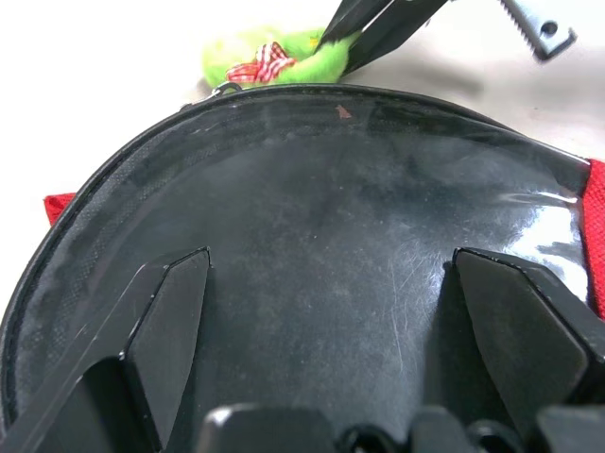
- Checking: how far is the spot at pixel 401,245 from my camera right now? (Unit: cm)
- about 10.9 centimetres
- Checking: how far is the spot at pixel 187,416 from my camera right now? (Unit: cm)
- about 8.8 centimetres
- Checking: how far is the spot at pixel 52,181 from my camera right now? (Unit: cm)
- about 14.8 centimetres
- Checking: how far is the spot at pixel 375,220 from my camera right now? (Unit: cm)
- about 11.4 centimetres
- Checking: how far is the spot at pixel 499,94 from my camera right now? (Unit: cm)
- about 16.6 centimetres
- Checking: how far is the spot at pixel 199,178 from my camera right now? (Unit: cm)
- about 12.5 centimetres
- What's the range from the camera to the spot at pixel 48,235? (Unit: cm)
- about 10.3 centimetres
